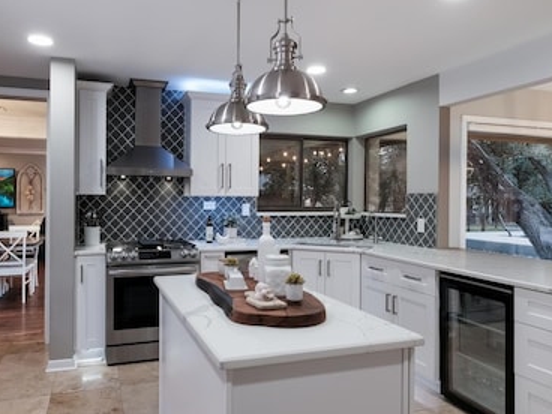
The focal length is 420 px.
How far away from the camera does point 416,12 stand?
2.52 m

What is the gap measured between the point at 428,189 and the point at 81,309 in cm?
316

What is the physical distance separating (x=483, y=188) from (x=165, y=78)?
323 cm

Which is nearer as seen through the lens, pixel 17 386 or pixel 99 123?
pixel 17 386

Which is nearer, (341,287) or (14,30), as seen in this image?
(14,30)

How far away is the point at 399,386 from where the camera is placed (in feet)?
4.80

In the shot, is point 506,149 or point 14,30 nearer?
point 14,30

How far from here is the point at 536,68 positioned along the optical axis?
2.98 metres

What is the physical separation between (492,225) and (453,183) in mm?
866

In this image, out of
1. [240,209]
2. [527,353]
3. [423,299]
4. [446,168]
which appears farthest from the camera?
[240,209]

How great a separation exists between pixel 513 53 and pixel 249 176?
2.38 meters

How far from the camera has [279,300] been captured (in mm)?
1689

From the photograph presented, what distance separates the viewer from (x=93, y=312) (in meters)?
3.35

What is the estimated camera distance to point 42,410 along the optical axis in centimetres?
257

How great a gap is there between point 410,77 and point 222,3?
2.16 m

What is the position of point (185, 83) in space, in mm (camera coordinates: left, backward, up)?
(898, -3974, 1208)

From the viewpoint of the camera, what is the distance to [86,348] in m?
3.34

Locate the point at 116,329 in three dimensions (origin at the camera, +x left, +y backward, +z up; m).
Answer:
(1.33, -3.35, -1.01)

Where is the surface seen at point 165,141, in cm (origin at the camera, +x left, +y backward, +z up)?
(114, -416, 67)

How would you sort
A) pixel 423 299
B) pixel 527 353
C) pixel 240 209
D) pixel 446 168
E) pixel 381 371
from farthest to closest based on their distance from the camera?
pixel 240 209 → pixel 446 168 → pixel 423 299 → pixel 527 353 → pixel 381 371

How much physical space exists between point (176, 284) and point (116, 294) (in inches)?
57.1

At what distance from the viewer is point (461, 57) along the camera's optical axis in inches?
131

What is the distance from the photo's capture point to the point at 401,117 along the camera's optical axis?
422cm
